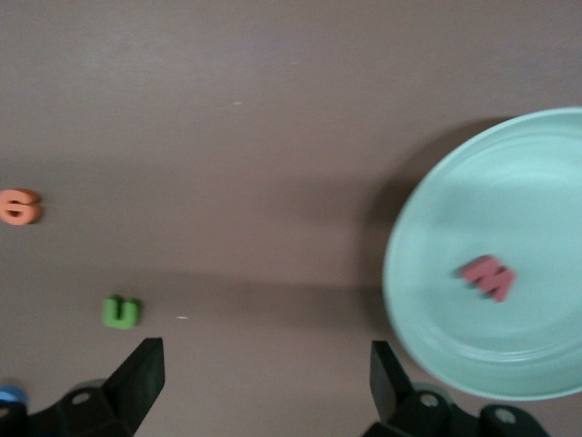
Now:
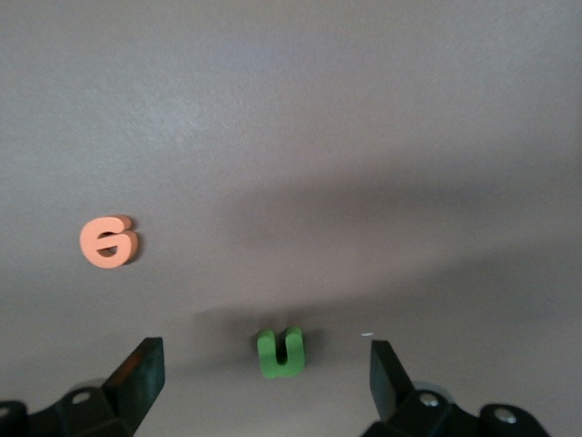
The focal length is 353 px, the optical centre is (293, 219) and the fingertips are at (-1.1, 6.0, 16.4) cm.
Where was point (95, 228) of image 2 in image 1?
[7, 196]
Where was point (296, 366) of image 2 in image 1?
[128, 323]
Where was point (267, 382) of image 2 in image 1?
[105, 329]
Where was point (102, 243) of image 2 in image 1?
[11, 207]
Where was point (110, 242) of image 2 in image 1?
[18, 208]
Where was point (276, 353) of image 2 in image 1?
[116, 311]
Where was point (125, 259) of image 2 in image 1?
[28, 221]
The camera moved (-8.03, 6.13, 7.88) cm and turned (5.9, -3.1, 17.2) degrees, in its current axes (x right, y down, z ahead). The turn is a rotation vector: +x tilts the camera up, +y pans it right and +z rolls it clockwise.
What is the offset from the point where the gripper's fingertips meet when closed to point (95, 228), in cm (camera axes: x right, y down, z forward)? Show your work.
In image 1: (7, 196)
Lens distortion: small
Without the rotation = (7, 196) rotated by (-5.9, 3.1, -17.2) degrees = (45, 312)
Shift in y = 312 − 228 = 84 px
Pixels from centre = 312 − 219 = 93 px
Depth = (focal length × move down − pixels from centre × move ahead) / shift = (353 × 6.13 − 93 × 7.88) / 84 = (2163.89 − 732.84) / 84 = 1431.05 / 84 = 17.0 cm
Right of the camera = (x − centre x) × depth / focal length = (95 − 293) × 17.0 / 353 = -9.5 cm
Down from the camera = (y − centre y) × depth / focal length = (228 − 219) × 17.0 / 353 = 0.4 cm
From the fingertips = (right, down, depth) − fingertips = (-9.5, 0.4, 17.0) − (-1.1, 6.0, 16.4) = (-8.4, -5.6, 0.6) cm
Would the fingertips close on that exact spot? no
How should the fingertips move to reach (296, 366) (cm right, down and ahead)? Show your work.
In image 1: (128, 323)
Lens distortion: small
Without the rotation = (128, 323) rotated by (-5.9, 3.1, -17.2) degrees = (188, 404)
Shift in x = 188 − 296 = -108 px
Pixels from centre = 188 − 293 = -105 px
Depth = (focal length × move right − pixels from centre × move ahead) / shift = (353 × (-8.03) − (-105) × 7.88) / (-108) = (-2834.59 − (-827.4)) / (-108) = -2007.19 / (-108) = 18.6 cm
Right of the camera = (x − centre x) × depth / focal length = (296 − 293) × 18.6 / 353 = 0.2 cm
Down from the camera = (y − centre y) × depth / focal length = (366 − 219) × 18.6 / 353 = 7.7 cm
From the fingertips = (right, down, depth) − fingertips = (0.2, 7.7, 18.6) − (-1.1, 6.0, 16.4) = (1.3, 1.7, 2.2) cm
Would the fingertips close on that exact spot? no
